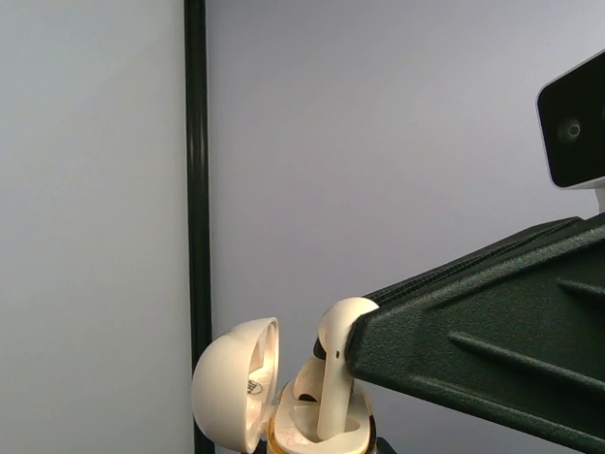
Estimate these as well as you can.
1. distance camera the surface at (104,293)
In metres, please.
The surface at (104,293) sits about 0.671 meters away.
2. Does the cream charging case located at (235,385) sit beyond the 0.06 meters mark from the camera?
Yep.
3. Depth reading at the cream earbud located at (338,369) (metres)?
Somewhere near 0.094 meters.
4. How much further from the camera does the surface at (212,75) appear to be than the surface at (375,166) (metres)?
0.175 meters more distance.
